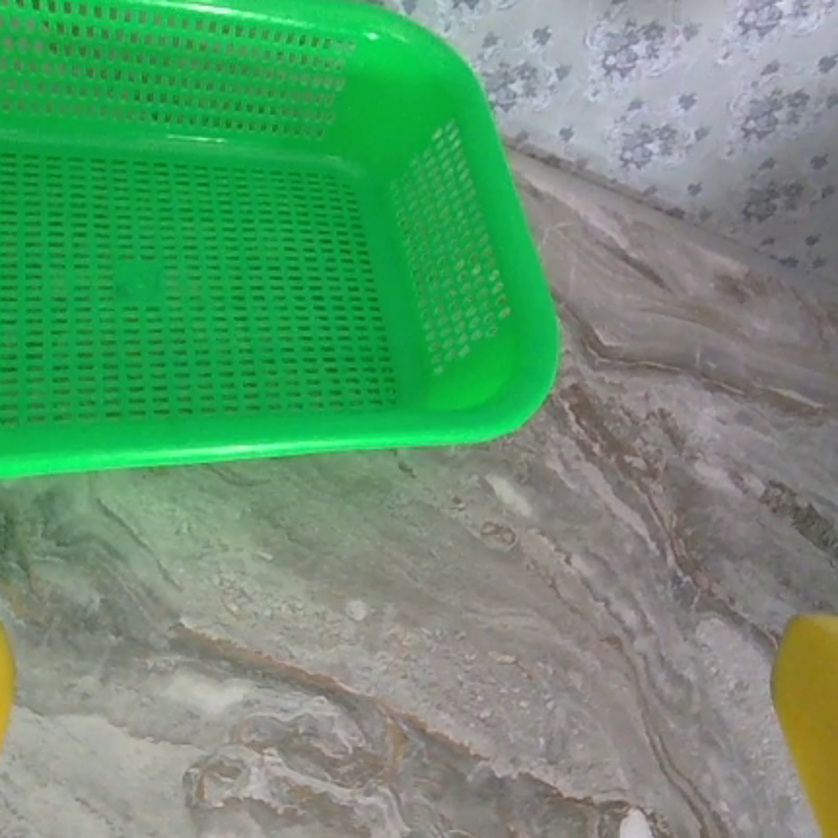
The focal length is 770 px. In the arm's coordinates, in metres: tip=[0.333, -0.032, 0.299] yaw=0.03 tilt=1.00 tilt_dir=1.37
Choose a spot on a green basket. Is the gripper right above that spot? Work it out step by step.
Green basket: pixel (92, 214)
Going straight down, the gripper lands at: (167, 761)
Offset right in the picture ≈ -0.079 m
Offset up in the picture ≈ 0.269 m
Picture right, in the arm's axes = (cos(yaw), sin(yaw)) = (cos(0.03), sin(0.03)) = (1.000, 0.030)
Picture up, in the arm's axes = (-sin(yaw), cos(yaw)) = (-0.030, 1.000)
Move = offset right × picture right + offset up × picture up = -0.079 × (1.000, 0.030) + 0.269 × (-0.030, 1.000) = (-0.087, 0.267) m
Goal = tip + move = (0.333, -0.032) + (-0.087, 0.267) = (0.246, 0.235) m
Length of the move = √((-0.087)² + 0.267²) = 0.281 m
Lined up (within 0.02 m)? 0.281 ≥ 0.02, so no
